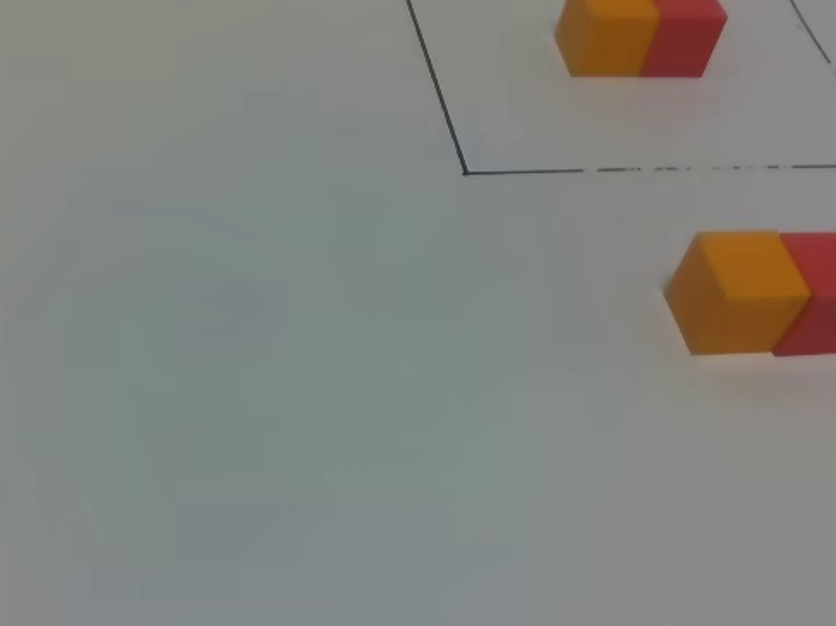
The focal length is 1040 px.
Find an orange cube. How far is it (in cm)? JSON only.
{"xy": [737, 292], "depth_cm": 37.0}
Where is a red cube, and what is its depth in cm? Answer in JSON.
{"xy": [812, 285], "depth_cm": 37.1}
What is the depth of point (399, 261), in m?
0.415
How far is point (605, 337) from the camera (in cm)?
39.2
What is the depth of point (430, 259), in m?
0.416
